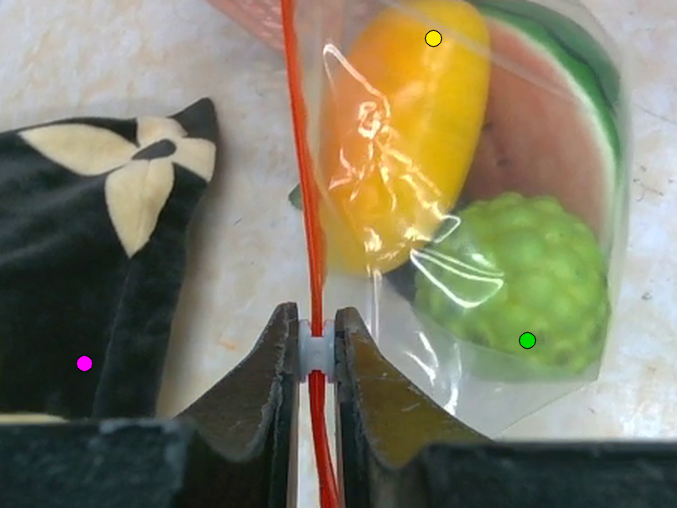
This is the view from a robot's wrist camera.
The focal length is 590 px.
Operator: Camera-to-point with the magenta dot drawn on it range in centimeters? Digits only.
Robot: 35
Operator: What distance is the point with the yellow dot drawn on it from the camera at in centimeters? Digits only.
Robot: 22
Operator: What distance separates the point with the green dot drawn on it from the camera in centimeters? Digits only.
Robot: 22
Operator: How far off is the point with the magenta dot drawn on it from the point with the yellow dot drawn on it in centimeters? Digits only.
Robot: 28
